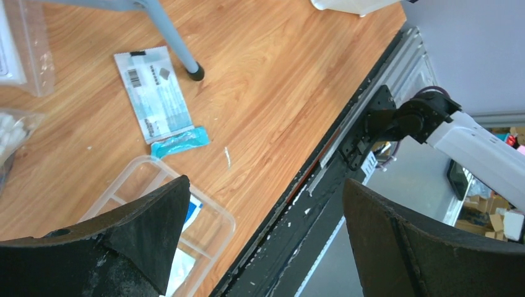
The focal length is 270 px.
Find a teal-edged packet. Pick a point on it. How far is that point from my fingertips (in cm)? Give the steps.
Where the fingertips would meet: pixel (264, 182), depth ≈ 14.9 cm
Teal-edged packet: pixel (192, 139), depth ≈ 33.5 cm
Ahead = object depth - fingertip depth = 33.5 - 14.9 = 18.6 cm
Right of the fingertips ≈ -9.3 cm
Down from the fingertips ≈ -3.2 cm
Total distance = sqrt(ahead^2 + right^2 + down^2) = sqrt(18.6^2 + (-9.3)^2 + (-3.2)^2) = 21.0 cm
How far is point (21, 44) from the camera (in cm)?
23.0
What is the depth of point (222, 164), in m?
0.36
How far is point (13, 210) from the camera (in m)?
0.24
